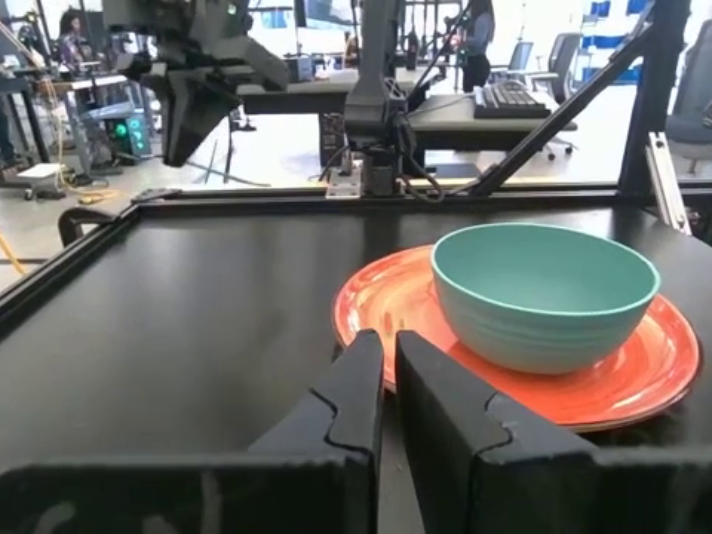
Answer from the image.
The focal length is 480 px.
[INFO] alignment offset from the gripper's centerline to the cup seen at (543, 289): 14.9 centimetres to the right, then 9.2 centimetres down
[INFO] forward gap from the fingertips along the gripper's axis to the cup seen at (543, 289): 26.5 centimetres
